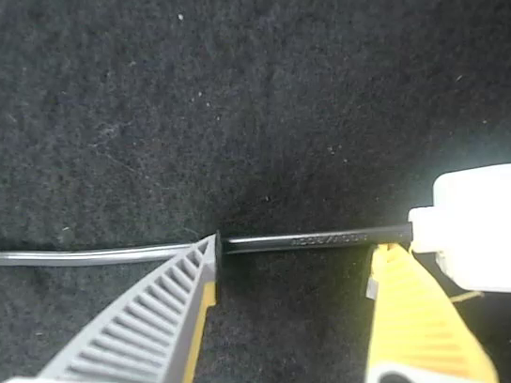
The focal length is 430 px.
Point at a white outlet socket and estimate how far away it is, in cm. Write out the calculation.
Pixel: (500, 224)
Edges: (491, 166), (491, 291)
Size in pixels = 291 − 166 = 125 px
Real size ≈ 2.9 cm
Distance from the camera = focal length × real size ÷ size in pixels = 430 × 2.9 ÷ 125 = 10.0 cm
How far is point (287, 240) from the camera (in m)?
0.120
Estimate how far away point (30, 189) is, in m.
0.124
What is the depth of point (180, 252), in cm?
11.2
